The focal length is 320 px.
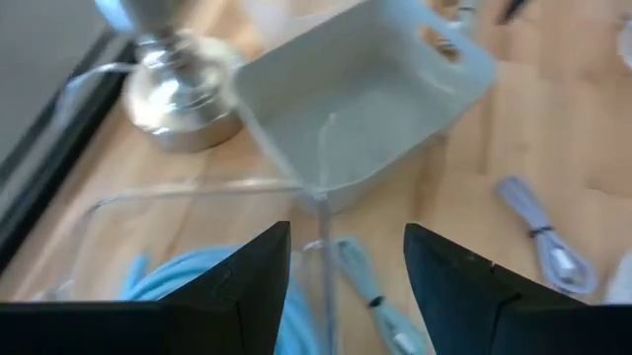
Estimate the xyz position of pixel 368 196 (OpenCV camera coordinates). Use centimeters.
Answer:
(4.7, 1.5, 30.3)

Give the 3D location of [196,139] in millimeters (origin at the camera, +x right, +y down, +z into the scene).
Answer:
(-122, -41, 318)

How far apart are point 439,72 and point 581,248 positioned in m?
0.20

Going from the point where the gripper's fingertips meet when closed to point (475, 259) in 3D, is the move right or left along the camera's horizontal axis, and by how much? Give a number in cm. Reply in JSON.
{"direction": "right", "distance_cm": 2.8}

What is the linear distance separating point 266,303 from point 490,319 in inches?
1.91

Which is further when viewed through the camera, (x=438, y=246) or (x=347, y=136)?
(x=347, y=136)

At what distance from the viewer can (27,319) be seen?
36 millimetres

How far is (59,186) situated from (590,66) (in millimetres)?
581

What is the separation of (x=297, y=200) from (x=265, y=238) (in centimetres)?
21.1

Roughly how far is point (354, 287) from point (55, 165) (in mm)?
311

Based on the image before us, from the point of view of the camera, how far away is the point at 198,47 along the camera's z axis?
13.37 inches

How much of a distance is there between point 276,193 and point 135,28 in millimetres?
176

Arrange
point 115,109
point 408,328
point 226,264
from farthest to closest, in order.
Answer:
point 115,109, point 408,328, point 226,264

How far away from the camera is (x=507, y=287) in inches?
2.49

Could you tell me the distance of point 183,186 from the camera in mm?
314

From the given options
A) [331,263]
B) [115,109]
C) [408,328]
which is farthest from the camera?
[115,109]

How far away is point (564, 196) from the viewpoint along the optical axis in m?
0.29

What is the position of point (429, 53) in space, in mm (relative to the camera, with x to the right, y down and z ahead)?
(108, -124, 311)

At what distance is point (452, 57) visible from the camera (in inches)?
14.41

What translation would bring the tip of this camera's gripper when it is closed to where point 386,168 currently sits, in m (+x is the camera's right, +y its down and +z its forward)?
(0.049, -0.030, 0.171)

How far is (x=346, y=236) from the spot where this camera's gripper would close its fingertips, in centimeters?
18.1

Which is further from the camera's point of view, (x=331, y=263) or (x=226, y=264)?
(x=331, y=263)

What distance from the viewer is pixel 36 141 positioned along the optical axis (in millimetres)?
339

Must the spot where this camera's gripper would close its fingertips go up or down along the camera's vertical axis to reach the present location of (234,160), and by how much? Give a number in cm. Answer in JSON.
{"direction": "up", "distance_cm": 4.0}

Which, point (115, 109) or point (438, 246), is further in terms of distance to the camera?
point (115, 109)

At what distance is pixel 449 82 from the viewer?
30.5 centimetres

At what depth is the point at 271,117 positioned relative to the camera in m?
0.34
